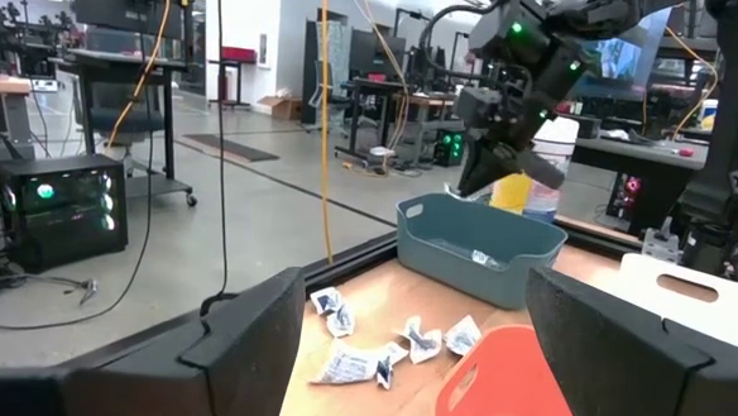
the surface at (501, 331) to the surface at (56, 333) dist: 6 ft
farther object (the surface at (72, 171) | the surface at (56, 333)): The surface at (72, 171)
3D dist the surface at (72, 171) to the surface at (67, 345): 3 ft
which farther the surface at (67, 345) or the surface at (556, 220): The surface at (67, 345)
true distance the surface at (230, 263) to the surface at (556, 220): 6 ft
lens-to-surface at (230, 263) distance: 7 ft
the surface at (339, 200) compared to the surface at (501, 331), nearer: The surface at (501, 331)
